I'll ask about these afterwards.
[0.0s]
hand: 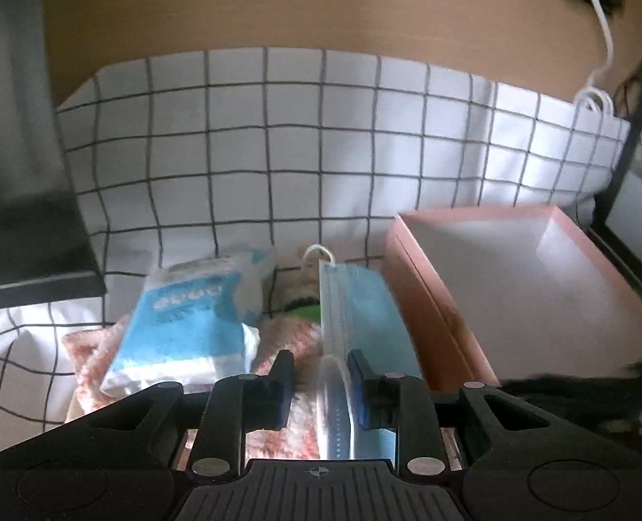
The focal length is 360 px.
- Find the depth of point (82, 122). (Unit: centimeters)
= 23.7
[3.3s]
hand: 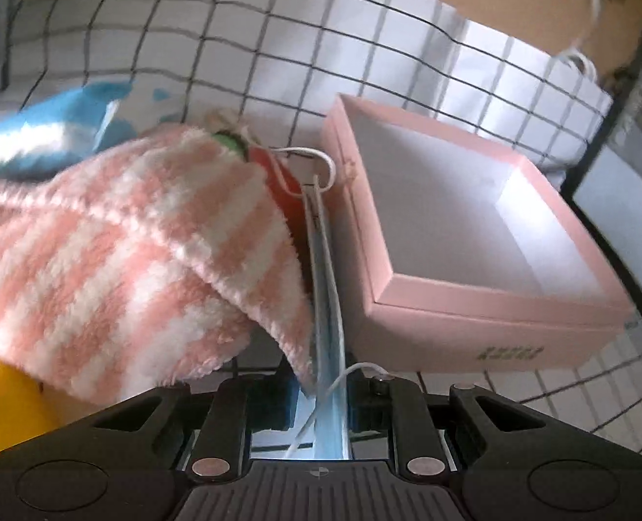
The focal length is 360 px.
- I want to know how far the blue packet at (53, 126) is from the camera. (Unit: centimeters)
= 11.8
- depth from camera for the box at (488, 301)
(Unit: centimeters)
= 14.5
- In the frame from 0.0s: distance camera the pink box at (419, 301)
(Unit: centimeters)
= 26.6
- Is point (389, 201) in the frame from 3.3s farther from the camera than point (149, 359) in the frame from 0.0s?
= yes
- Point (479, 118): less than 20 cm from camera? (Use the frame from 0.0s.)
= no
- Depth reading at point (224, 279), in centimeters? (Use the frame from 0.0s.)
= 19.9
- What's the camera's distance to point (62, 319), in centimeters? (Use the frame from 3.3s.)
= 9.7
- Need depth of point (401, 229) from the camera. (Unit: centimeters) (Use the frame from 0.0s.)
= 29.6
